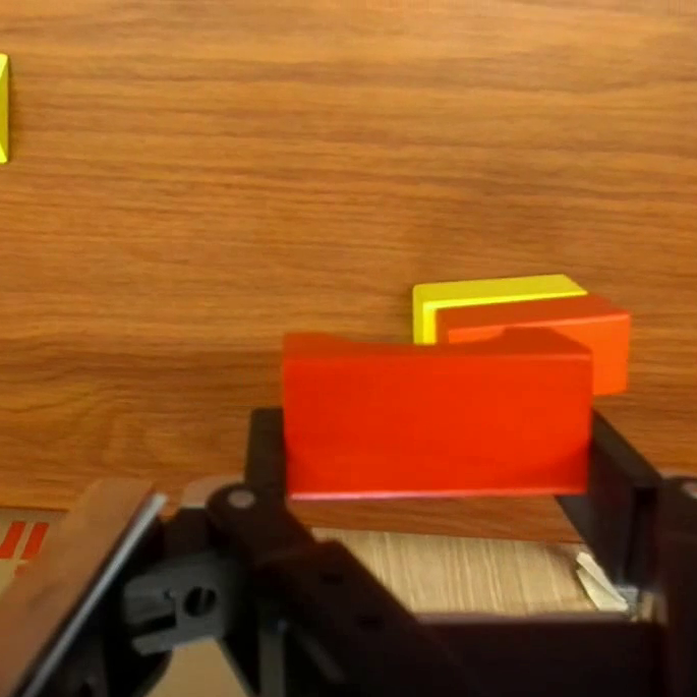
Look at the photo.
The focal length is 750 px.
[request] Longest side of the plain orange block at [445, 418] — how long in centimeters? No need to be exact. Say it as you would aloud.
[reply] Six centimetres
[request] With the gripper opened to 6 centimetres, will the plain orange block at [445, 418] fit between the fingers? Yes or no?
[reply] Yes
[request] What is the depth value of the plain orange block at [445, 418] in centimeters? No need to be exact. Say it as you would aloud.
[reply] Fifteen centimetres
